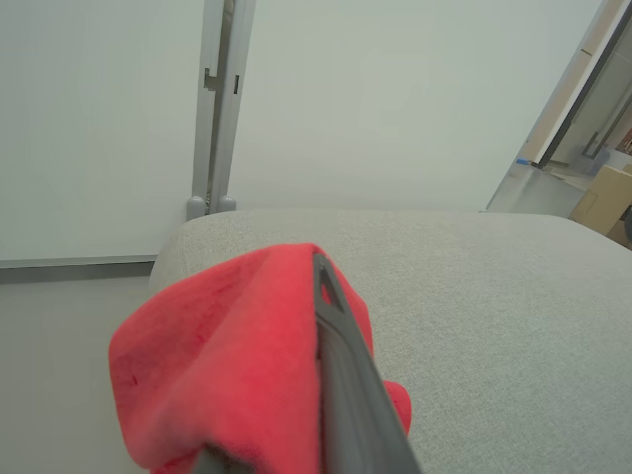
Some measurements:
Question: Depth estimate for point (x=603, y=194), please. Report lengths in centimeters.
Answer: Estimated at 199.4cm.

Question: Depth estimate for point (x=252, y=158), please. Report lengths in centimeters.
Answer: Estimated at 72.9cm.

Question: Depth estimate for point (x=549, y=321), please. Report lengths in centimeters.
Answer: Estimated at 42.1cm.

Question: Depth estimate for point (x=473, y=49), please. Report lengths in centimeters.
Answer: Estimated at 80.6cm.

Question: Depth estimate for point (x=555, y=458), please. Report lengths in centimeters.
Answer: Estimated at 26.0cm.

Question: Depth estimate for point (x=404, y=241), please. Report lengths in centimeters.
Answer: Estimated at 50.6cm.

